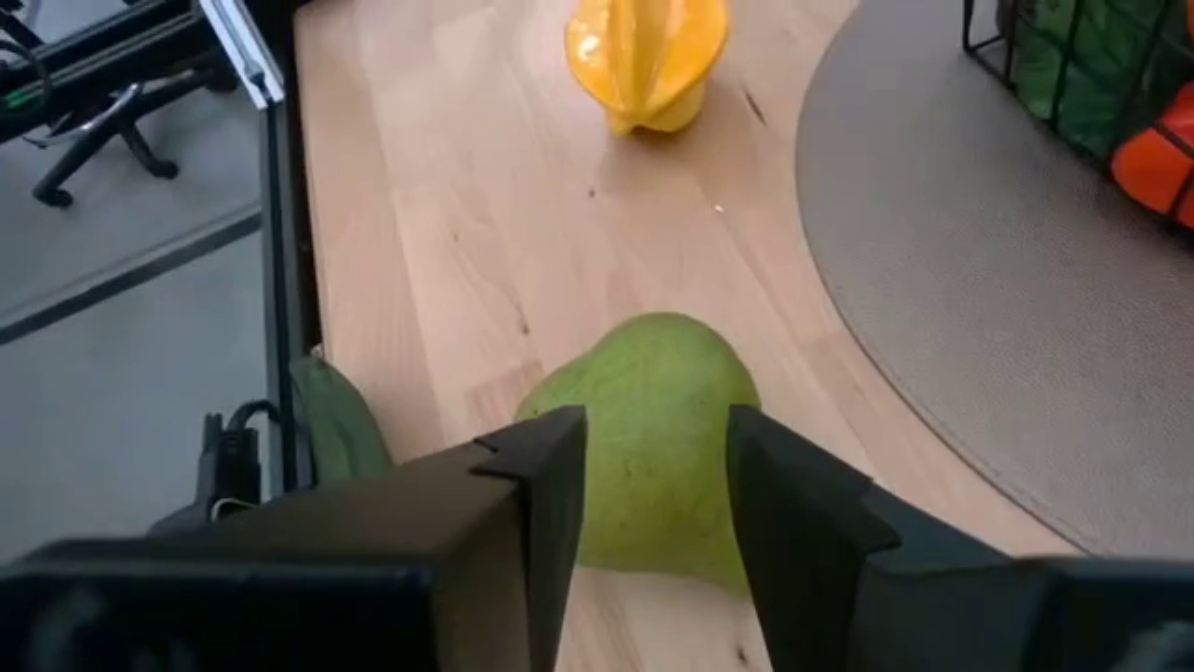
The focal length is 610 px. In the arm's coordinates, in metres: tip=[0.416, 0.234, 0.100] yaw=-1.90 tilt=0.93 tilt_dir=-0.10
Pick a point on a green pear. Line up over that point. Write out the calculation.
Green pear: at (650, 435)
Going straight down, the gripper lands at: (692, 511)
Offset right in the image ≈ -0.008 m
Offset up in the image ≈ 0.016 m
Image right, in the arm's axes = (cos(yaw), sin(yaw)) = (cos(-1.90), sin(-1.90)) = (-0.323, -0.946)
Image up, in the arm's axes = (-sin(yaw), cos(yaw)) = (0.946, -0.323)
Move = offset right × image right + offset up × image up = -0.008 × (-0.323, -0.946) + 0.016 × (0.946, -0.323) = (0.018, 0.002) m
Goal = tip + move = (0.416, 0.234) + (0.018, 0.002) = (0.434, 0.236) m
Length of the move = √(0.018² + 0.002²) = 0.018 m
Lined up to begin with (within 0.02 m)? 0.018 < 0.02, so yes
